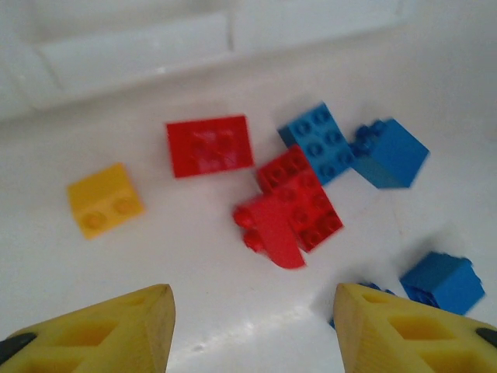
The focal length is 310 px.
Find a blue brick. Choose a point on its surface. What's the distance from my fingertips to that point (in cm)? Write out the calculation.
Where the fingertips would meet: pixel (253, 299), depth: about 9.4 cm
Blue brick: pixel (390, 157), depth: about 19.9 cm
Forward = object depth - fingertip depth = 19.9 - 9.4 = 10.5 cm
Right of the fingertips: about 9.2 cm
Down from the fingertips: about -5.4 cm
Total distance = sqrt(forward^2 + right^2 + down^2) = sqrt(10.5^2 + 9.2^2 + (-5.4)^2) = 15.0 cm
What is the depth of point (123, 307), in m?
0.075
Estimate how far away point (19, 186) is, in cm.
16.9
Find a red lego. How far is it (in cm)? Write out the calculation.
Position in the image: (207, 145)
Edges: (170, 151), (248, 140)
Size in the image = sqrt((248 - 170)^2 + (151 - 140)^2) = 79 px
Actual size: about 4.6 cm
Distance from the camera = focal length * actual size / size in the image = 310 * 4.6 / 79 = 18.1 cm
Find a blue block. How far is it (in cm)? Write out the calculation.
Position in the image: (314, 131)
Edges: (300, 117), (337, 175)
Size in the image = sqrt((337 - 300)^2 + (175 - 117)^2) = 69 px
Actual size: about 4.5 cm
Distance from the camera = focal length * actual size / size in the image = 310 * 4.5 / 69 = 20.2 cm
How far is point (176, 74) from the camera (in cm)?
16.6
